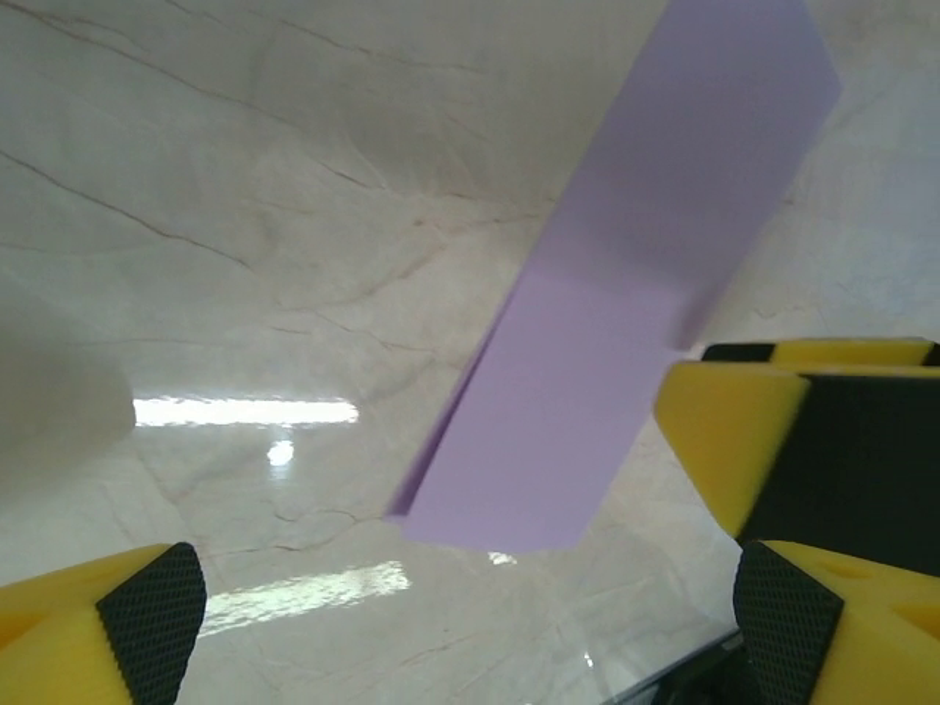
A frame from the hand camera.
the paper at <617, 323> side relative to gripper (left/right): right
the paper at <617, 323> along-axis offset from the gripper tips (mm): 106
